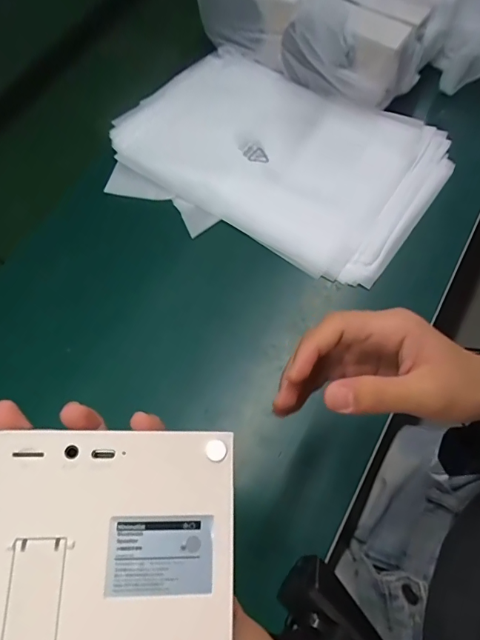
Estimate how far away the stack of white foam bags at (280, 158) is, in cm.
51.5
